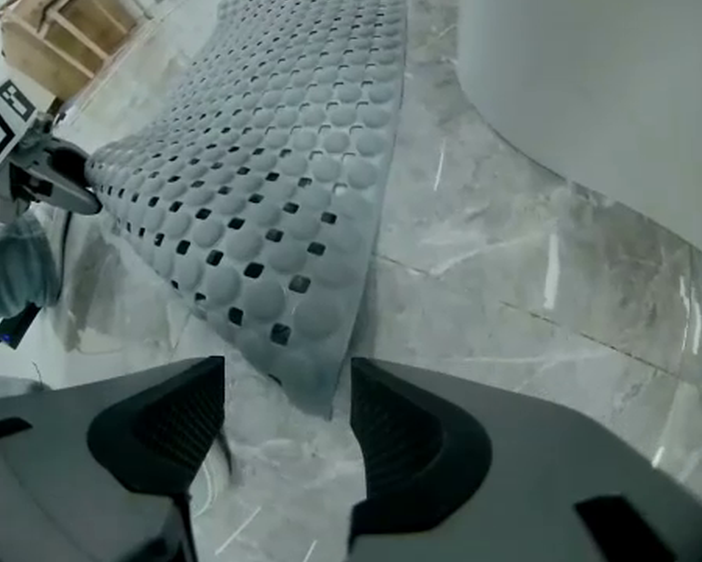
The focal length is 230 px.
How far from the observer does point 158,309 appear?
0.591 feet

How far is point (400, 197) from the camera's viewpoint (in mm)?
161

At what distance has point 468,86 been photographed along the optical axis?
0.523 ft

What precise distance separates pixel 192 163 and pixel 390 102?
17.2cm

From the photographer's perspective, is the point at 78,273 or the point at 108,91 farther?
the point at 108,91

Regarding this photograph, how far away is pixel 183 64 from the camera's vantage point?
247 millimetres

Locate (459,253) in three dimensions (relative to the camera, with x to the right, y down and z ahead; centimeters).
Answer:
(7.0, -1.6, 15.2)

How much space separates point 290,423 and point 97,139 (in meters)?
0.66

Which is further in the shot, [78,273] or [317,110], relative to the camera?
[78,273]

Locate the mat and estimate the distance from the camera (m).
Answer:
(276, 136), 0.142 m

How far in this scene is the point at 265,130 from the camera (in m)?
0.14

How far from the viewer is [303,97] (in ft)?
0.48

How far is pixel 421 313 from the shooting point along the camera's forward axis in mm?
149

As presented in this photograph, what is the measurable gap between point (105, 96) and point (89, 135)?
215 mm

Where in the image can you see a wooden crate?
(58,22)

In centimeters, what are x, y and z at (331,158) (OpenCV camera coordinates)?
(-1.1, -9.1, 16.2)

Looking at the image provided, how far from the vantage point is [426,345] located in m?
0.15

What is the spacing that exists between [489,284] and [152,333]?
279mm

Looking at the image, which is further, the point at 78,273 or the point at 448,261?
the point at 78,273
